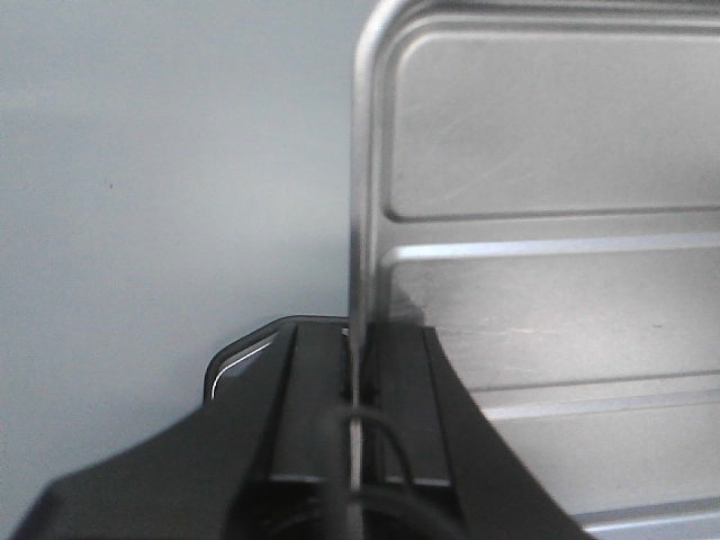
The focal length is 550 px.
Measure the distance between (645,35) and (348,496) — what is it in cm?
10.4

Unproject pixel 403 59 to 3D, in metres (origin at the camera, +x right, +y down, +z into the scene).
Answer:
(0.011, -0.035, 0.106)

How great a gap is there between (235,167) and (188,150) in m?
0.081

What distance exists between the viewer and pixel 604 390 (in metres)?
0.145

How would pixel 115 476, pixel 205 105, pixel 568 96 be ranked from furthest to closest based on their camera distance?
pixel 205 105, pixel 568 96, pixel 115 476

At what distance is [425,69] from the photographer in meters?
0.107

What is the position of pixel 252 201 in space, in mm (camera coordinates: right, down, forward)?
(-161, -72, 947)

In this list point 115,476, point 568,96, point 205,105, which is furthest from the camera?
point 205,105

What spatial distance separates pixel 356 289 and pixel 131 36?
0.920m

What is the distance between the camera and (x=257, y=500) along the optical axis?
0.233ft

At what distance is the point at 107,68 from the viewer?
89.5 centimetres

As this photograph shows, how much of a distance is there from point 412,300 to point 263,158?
84.0 centimetres

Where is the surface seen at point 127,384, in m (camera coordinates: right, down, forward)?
(-0.388, 0.247, 0.987)

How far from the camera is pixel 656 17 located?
111 mm

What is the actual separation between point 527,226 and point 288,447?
0.240ft

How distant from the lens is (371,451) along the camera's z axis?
0.289 feet

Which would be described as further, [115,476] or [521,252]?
[521,252]

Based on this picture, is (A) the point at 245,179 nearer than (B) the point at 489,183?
No

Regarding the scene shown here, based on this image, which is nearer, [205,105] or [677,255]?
[677,255]

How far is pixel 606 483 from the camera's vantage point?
15.7 cm

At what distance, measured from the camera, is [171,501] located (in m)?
0.060

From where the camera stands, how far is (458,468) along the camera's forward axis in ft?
0.236

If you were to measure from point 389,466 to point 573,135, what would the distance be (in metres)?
0.079
